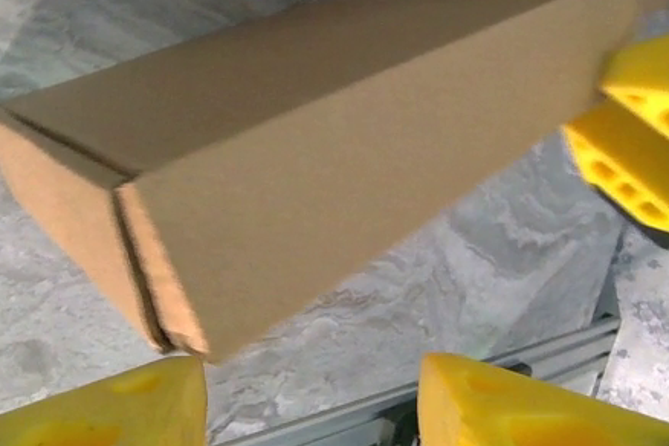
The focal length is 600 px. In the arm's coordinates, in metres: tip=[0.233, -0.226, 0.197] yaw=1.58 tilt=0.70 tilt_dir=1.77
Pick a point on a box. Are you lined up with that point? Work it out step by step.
Box: at (220, 174)
Where the gripper would land if it went straight down: (214, 309)
Gap right in the image: about 0.008 m
Gap up in the image: about 0.024 m
Image right, in the arm's axes = (cos(yaw), sin(yaw)) = (cos(1.58), sin(1.58)) = (-0.009, 1.000)
Image up, in the arm's axes = (-sin(yaw), cos(yaw)) = (-1.000, -0.009)
Move = gap right * image right + gap up * image up = 0.008 * (-0.009, 1.000) + 0.024 * (-1.000, -0.009) = (-0.024, 0.008) m
New position = tip + move = (0.233, -0.226) + (-0.024, 0.008) = (0.209, -0.218) m
Length of the move = sqrt((-0.024)^2 + 0.008^2) = 0.025 m
Lined up (within 0.02 m)? 0.025 >= 0.02, so no
